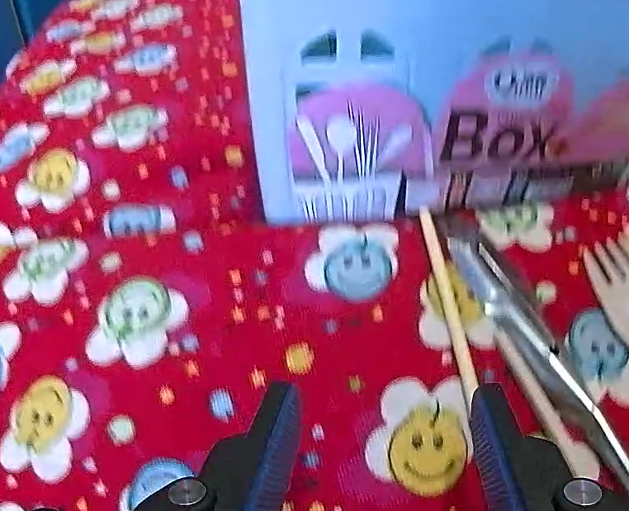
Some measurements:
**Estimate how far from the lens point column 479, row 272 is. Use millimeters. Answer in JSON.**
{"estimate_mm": 189}

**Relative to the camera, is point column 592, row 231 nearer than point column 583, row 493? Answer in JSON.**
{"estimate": false}

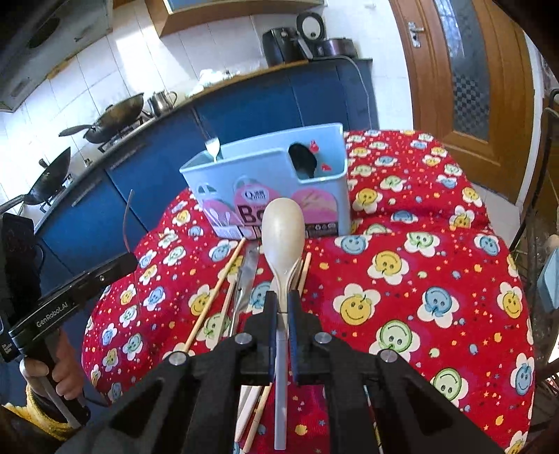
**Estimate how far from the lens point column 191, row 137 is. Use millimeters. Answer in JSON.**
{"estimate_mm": 670}

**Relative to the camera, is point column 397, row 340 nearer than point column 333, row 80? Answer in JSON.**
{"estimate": true}

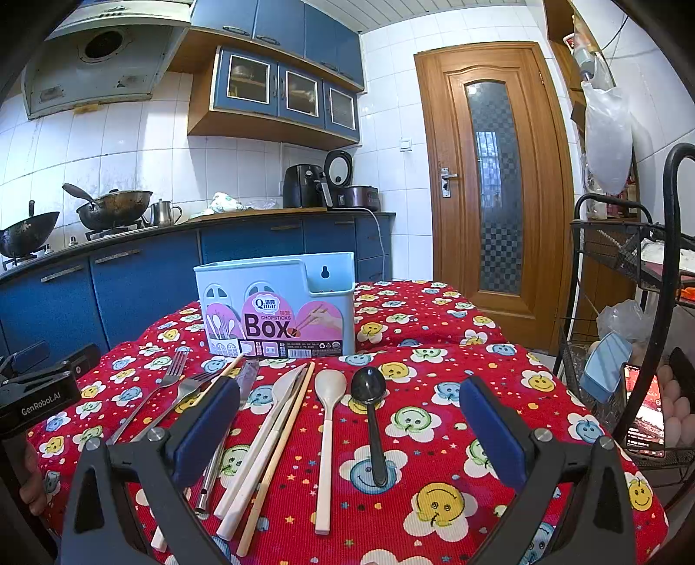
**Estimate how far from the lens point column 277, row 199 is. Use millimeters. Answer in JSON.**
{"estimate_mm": 1545}

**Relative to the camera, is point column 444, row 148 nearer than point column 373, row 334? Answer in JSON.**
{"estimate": false}

